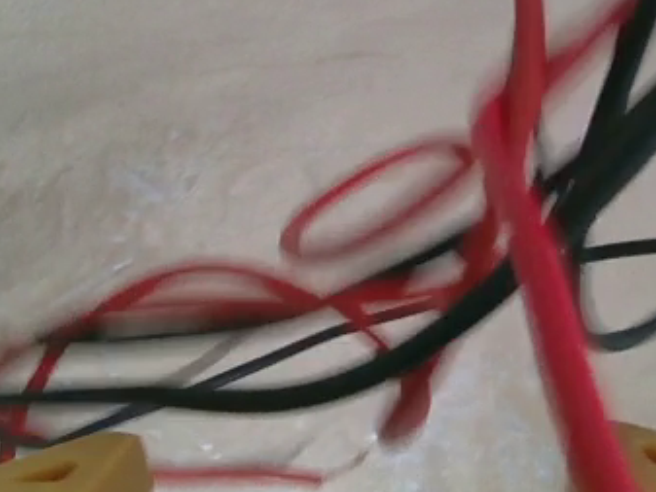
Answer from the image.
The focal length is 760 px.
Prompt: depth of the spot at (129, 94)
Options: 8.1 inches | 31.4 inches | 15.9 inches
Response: 8.1 inches

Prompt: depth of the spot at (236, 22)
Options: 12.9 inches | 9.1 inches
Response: 9.1 inches

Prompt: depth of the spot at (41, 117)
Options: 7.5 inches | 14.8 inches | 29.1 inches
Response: 7.5 inches

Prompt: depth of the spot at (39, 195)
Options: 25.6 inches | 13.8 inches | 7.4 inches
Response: 7.4 inches

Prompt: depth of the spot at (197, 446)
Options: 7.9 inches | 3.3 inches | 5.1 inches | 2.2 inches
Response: 7.9 inches

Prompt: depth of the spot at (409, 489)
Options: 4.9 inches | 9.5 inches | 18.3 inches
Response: 9.5 inches

